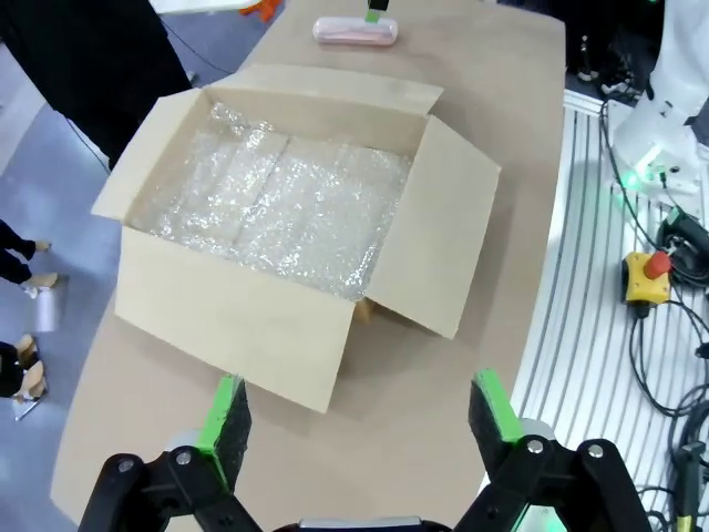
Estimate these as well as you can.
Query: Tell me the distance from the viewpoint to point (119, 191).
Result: 52.3 cm
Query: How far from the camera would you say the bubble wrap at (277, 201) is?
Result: 55.9 cm
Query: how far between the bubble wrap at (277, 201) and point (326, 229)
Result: 8.9 cm
